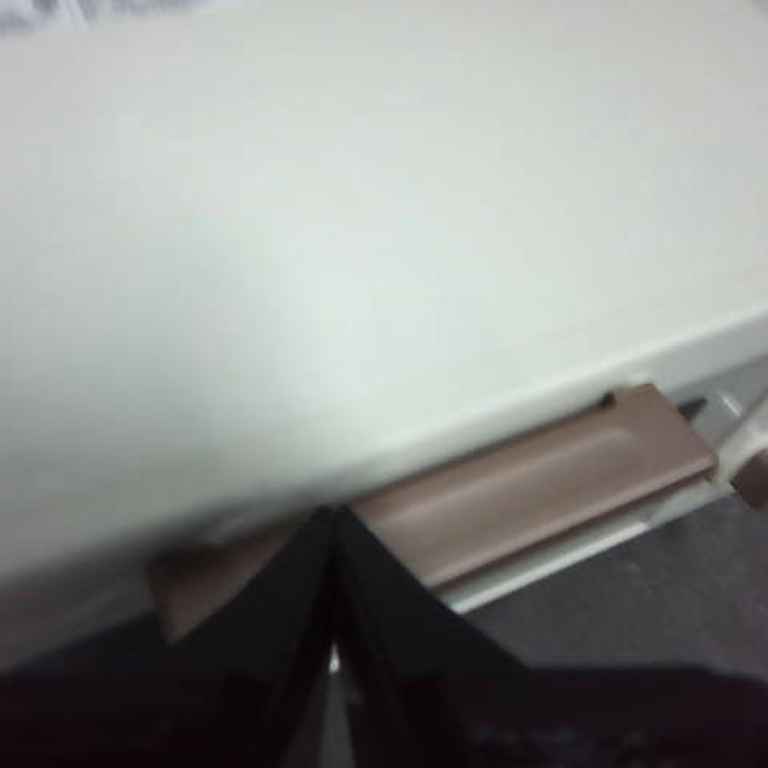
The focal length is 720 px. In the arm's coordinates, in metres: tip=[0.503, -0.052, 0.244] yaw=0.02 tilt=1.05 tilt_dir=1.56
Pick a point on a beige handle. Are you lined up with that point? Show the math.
Beige handle: at (528, 498)
Spot straight below the gripper: (332, 610)
Gap right in the picture ~ 0.047 m
Gap up in the picture ~ 0.032 m
Picture right, in the arm's axes = (cos(yaw), sin(yaw)) = (cos(0.02), sin(0.02)) = (1.000, 0.020)
Picture up, in the arm's axes = (-sin(yaw), cos(yaw)) = (-0.020, 1.000)
Move = gap right * picture right + gap up * picture up = 0.047 * (1.000, 0.020) + 0.032 * (-0.020, 1.000) = (0.046, 0.033) m
Goal = tip + move = (0.503, -0.052) + (0.046, 0.033) = (0.549, -0.019) m
Length of the move = sqrt(0.046**2 + 0.033**2) = 0.057 m
Lined up (within 0.02 m)? 0.057 >= 0.02, so no
